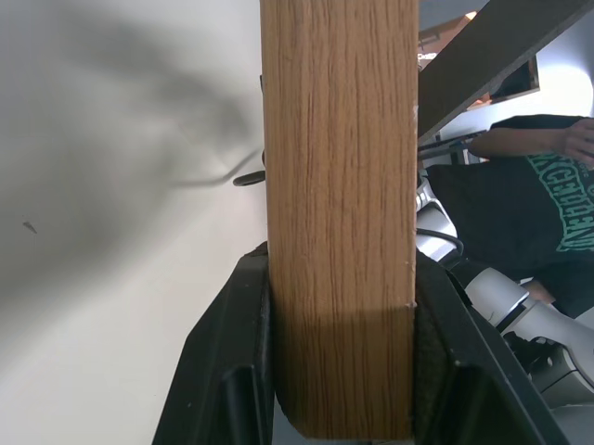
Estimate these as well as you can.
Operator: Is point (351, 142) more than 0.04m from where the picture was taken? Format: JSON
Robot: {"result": true}
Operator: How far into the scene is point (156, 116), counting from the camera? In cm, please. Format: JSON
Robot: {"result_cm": 21.4}
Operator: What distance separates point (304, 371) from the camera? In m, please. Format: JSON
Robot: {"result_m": 0.071}
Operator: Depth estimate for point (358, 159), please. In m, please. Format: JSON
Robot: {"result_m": 0.068}
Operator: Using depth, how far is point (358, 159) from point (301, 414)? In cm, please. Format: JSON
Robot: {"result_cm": 5.2}
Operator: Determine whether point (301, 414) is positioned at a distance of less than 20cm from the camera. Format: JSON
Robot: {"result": true}
